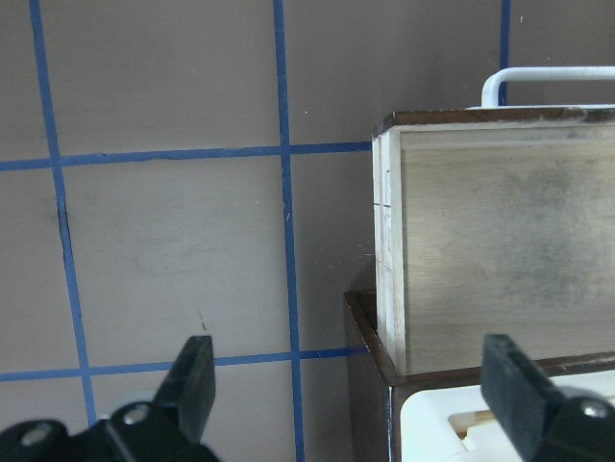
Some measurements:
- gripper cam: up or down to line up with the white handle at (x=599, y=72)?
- up
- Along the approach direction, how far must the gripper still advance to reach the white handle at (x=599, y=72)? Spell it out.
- twenty-two centimetres
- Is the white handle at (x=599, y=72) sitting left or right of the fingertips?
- right
